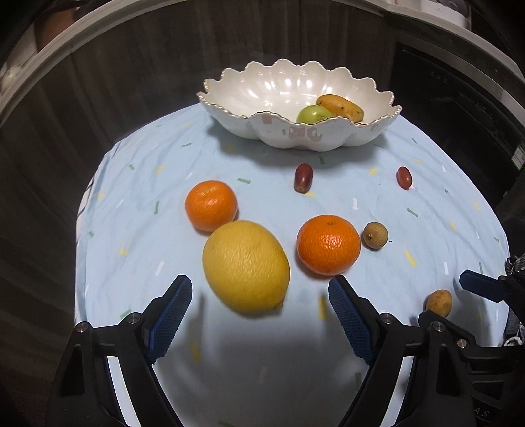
<question>Planning a pinch grasp: is the big yellow fruit located at 246,267 narrower than the 3 inches finger gap?</question>
<answer>yep</answer>
<question>What's the camera depth reading for the white scalloped bowl? Roughly is fine.</question>
<answer>12 inches</answer>
<question>Find the depth of the big yellow fruit located at 246,267. Roughly is fine.</question>
<answer>4 inches</answer>
